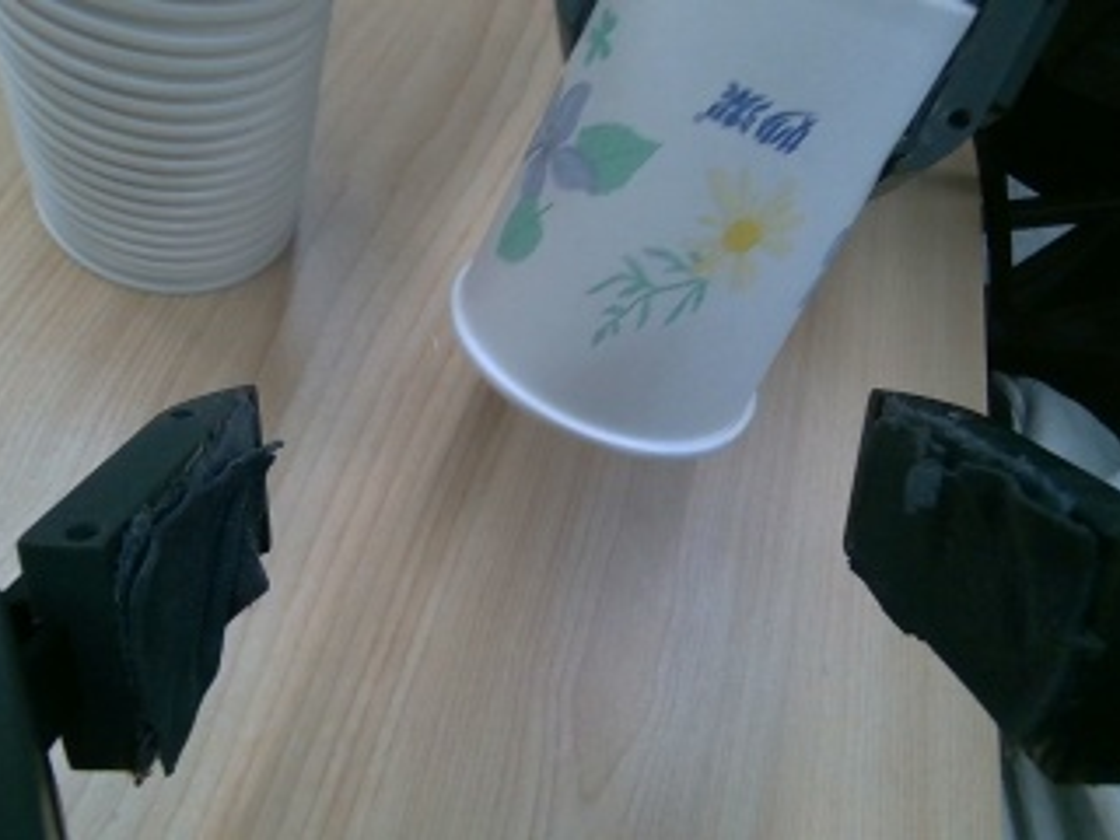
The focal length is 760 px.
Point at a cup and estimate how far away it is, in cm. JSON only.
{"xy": [726, 113], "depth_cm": 11.3}
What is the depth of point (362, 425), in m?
0.210
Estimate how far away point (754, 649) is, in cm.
21.8
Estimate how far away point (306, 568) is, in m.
0.189
